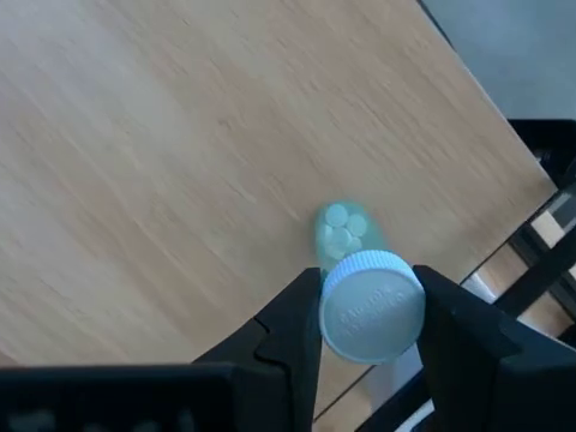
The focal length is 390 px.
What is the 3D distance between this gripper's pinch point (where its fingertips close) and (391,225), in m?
0.049

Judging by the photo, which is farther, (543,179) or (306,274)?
(543,179)

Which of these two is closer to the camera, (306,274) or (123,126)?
(306,274)

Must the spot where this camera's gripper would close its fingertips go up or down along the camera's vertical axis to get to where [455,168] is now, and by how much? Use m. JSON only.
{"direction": "up", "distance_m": 0.037}

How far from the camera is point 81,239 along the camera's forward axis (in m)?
0.147

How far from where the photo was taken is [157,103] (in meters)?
0.139

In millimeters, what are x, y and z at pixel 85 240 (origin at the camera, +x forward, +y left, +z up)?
(147, 71, -9)

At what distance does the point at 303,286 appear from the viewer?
9.2 cm

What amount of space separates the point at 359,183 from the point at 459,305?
0.253 ft

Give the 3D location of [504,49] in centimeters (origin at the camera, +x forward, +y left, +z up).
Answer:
(103.7, -61.8, 47.5)

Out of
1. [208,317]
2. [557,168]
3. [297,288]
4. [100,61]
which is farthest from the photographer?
[557,168]

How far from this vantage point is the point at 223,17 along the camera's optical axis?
0.133m

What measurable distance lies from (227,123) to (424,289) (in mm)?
90

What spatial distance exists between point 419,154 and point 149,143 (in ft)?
0.323

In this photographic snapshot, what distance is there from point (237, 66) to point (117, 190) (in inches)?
2.39

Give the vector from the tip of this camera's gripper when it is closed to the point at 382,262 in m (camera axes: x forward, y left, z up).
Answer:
(-0.019, 0.002, 0.008)

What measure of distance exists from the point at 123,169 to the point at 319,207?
2.80 inches

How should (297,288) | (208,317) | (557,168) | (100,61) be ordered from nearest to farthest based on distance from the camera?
(297,288), (100,61), (208,317), (557,168)

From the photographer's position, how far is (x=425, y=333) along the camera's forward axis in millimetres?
86

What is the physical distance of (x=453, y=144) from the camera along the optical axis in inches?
5.67

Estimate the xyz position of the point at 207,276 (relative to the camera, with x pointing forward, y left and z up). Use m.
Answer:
(0.153, 0.030, -0.023)

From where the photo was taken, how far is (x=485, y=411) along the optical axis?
60mm

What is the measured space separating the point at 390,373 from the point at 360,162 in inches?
3.58

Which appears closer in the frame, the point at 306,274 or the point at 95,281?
the point at 306,274

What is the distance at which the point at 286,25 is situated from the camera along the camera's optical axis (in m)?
0.134

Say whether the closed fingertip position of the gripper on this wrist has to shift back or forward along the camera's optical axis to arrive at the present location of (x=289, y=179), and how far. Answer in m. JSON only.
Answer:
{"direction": "forward", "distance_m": 0.039}

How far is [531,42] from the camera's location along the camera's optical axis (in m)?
1.037
